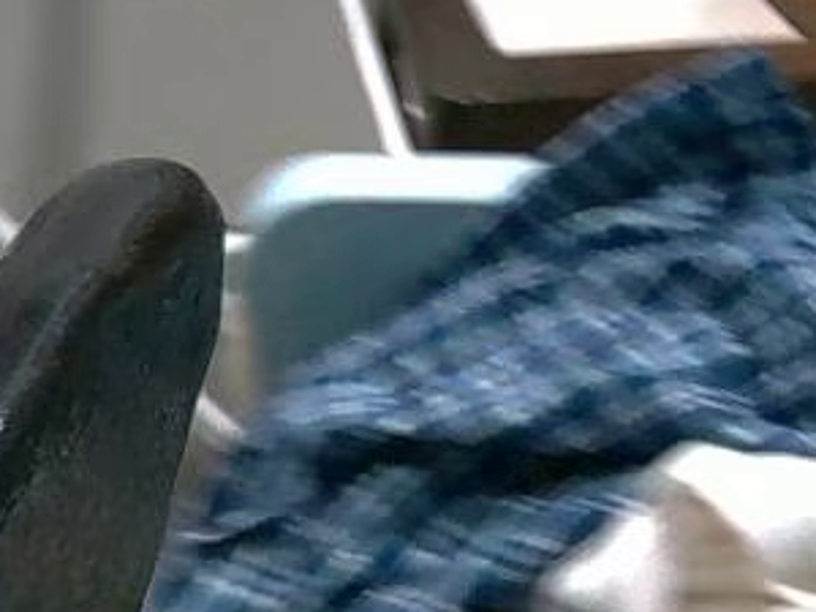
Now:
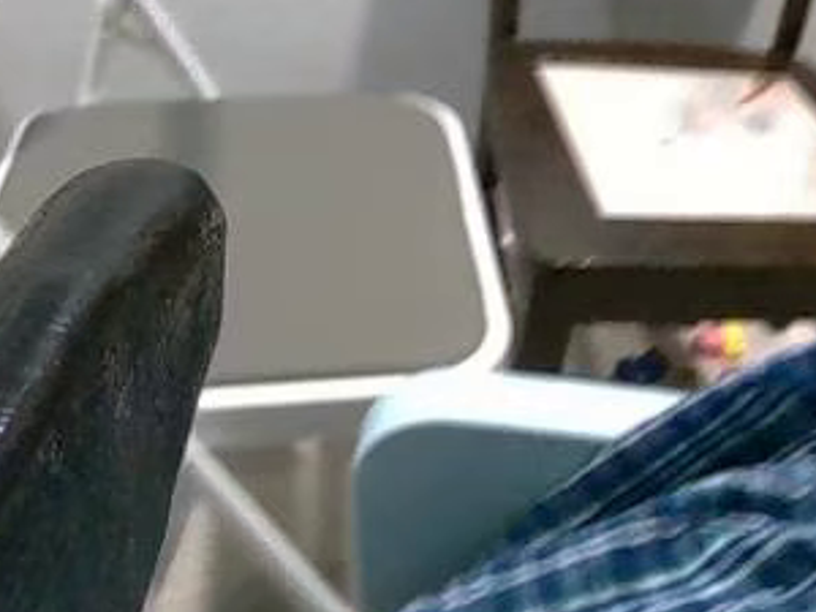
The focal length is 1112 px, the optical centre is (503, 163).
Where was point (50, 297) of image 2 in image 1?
on the gripper
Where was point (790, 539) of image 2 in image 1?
[667, 266]
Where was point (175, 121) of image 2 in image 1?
[56, 3]
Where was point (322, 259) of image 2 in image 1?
[217, 118]
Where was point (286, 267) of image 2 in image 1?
[181, 129]
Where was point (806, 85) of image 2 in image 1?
out of view
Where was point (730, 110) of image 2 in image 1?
out of view
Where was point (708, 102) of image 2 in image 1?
out of view
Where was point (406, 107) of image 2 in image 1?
out of view
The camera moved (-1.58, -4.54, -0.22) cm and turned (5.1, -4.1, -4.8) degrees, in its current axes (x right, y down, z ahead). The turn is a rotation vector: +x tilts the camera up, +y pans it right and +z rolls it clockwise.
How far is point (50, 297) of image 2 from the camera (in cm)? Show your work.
Same point in image 1: it moves with the camera, so can't triangulate
Estimated depth ≈ 7.3 cm
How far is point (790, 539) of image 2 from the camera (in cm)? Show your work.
Same point in image 1: (667, 266)
Lens distortion: small
Without the rotation = (667, 266) rotated by (-5.1, 4.1, 4.8) degrees = (738, 386)
Shift in y = 386 − 539 = -153 px
Pixels from centre = 386 − 163 = 223 px
Depth = (focal length × move down − pixels from centre × move ahead) / shift = (1112 × (-4.54) − 223 × (-0.22)) / (-153) = (-5048.48 − (-49.06)) / (-153) = -4999.42 / (-153) = 32.7 cm
